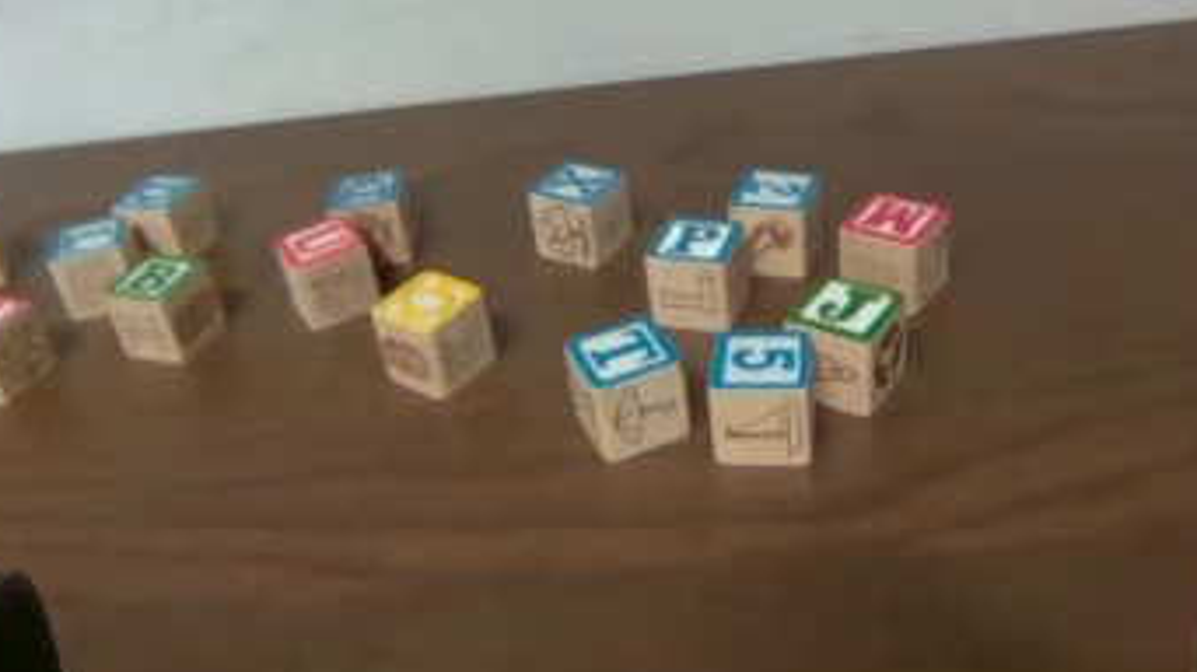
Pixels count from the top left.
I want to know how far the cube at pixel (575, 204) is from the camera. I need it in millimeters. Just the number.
448
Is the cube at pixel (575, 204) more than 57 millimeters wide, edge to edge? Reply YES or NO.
NO.
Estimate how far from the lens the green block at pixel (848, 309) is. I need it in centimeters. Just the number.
36.4
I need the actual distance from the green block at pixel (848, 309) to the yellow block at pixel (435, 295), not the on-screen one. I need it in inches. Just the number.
5.6
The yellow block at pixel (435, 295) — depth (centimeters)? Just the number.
40.2
